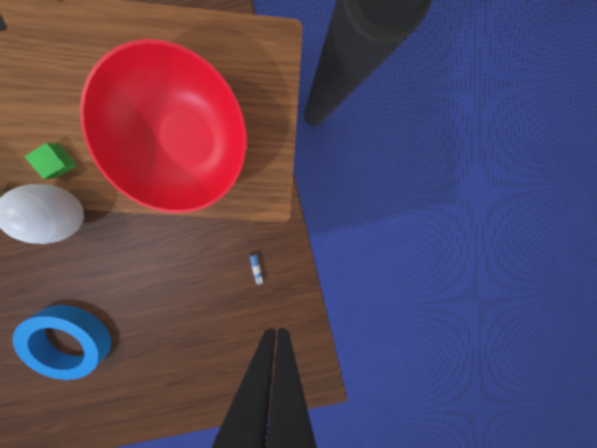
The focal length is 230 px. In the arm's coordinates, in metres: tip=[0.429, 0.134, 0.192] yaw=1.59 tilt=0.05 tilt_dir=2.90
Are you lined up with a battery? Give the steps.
Battery: at (255, 268)
Spot straight below the gripper: (286, 220)
Gap right in the picture ~ -0.042 m
Gap up in the picture ~ -0.065 m
Picture right, in the arm's axes = (cos(yaw), sin(yaw)) = (cos(1.59), sin(1.59)) = (-0.019, 1.000)
Picture up, in the arm's axes = (-sin(yaw), cos(yaw)) = (-1.000, -0.019)
Move = gap right * picture right + gap up * picture up = -0.042 * (-0.019, 1.000) + (-0.065) * (-1.000, -0.019) = (0.066, -0.041) m
Goal = tip + move = (0.429, 0.134) + (0.066, -0.041) = (0.495, 0.093) m
Distance to move = sqrt(0.066**2 + (-0.041)**2) = 0.078 m
Lined up (within 0.02 m)? 0.078 >= 0.02, so no
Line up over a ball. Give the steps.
Ball: at (40, 214)
Spot straight below the gripper: (286, 220)
Gap right in the picture ~ -0.251 m
Gap up in the picture ~ 0.026 m
Picture right, in the arm's axes = (cos(yaw), sin(yaw)) = (cos(1.59), sin(1.59)) = (-0.019, 1.000)
Picture up, in the arm's axes = (-sin(yaw), cos(yaw)) = (-1.000, -0.019)
Move = gap right * picture right + gap up * picture up = -0.251 * (-0.019, 1.000) + 0.026 * (-1.000, -0.019) = (-0.021, -0.251) m
Goal = tip + move = (0.429, 0.134) + (-0.021, -0.251) = (0.408, -0.117) m
Distance to move = sqrt((-0.021)**2 + (-0.251)**2) = 0.252 m
Already lined up (within 0.02 m)? 0.252 >= 0.02, so no
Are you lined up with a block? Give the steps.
Block: at (50, 160)
Spot straight below the gripper: (286, 220)
Gap right in the picture ~ -0.265 m
Gap up in the picture ~ 0.078 m
Picture right, in the arm's axes = (cos(yaw), sin(yaw)) = (cos(1.59), sin(1.59)) = (-0.019, 1.000)
Picture up, in the arm's axes = (-sin(yaw), cos(yaw)) = (-1.000, -0.019)
Move = gap right * picture right + gap up * picture up = -0.265 * (-0.019, 1.000) + 0.078 * (-1.000, -0.019) = (-0.073, -0.266) m
Goal = tip + move = (0.429, 0.134) + (-0.073, -0.266) = (0.356, -0.132) m
Distance to move = sqrt((-0.073)**2 + (-0.266)**2) = 0.276 m
Lined up (within 0.02 m)? 0.276 >= 0.02, so no
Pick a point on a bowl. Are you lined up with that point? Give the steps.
Bowl: at (162, 126)
Spot straight below the gripper: (286, 220)
Gap right in the picture ~ -0.140 m
Gap up in the picture ~ 0.115 m
Picture right, in the arm's axes = (cos(yaw), sin(yaw)) = (cos(1.59), sin(1.59)) = (-0.019, 1.000)
Picture up, in the arm's axes = (-sin(yaw), cos(yaw)) = (-1.000, -0.019)
Move = gap right * picture right + gap up * picture up = -0.140 * (-0.019, 1.000) + 0.115 * (-1.000, -0.019) = (-0.112, -0.142) m
Goal = tip + move = (0.429, 0.134) + (-0.112, -0.142) = (0.317, -0.008) m
Distance to move = sqrt((-0.112)**2 + (-0.142)**2) = 0.181 m
Lined up (within 0.02 m)? 0.181 >= 0.02, so no
